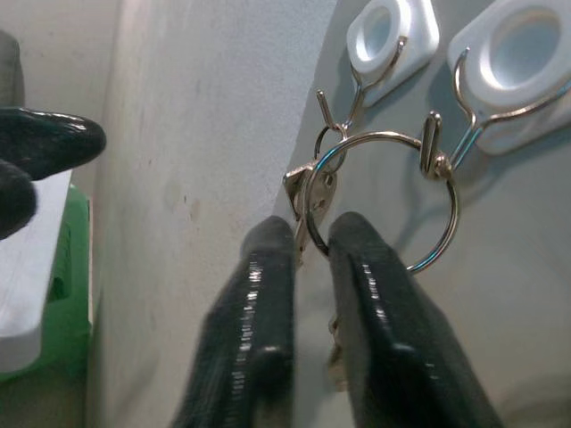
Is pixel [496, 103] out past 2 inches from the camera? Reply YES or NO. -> YES.
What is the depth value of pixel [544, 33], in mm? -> 93 millimetres.
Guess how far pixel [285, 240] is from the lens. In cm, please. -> 8.4 centimetres.
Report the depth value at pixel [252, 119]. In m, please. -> 0.238 metres.
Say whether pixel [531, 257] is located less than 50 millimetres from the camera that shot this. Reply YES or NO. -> NO.
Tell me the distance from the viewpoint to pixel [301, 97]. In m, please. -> 0.193 metres.
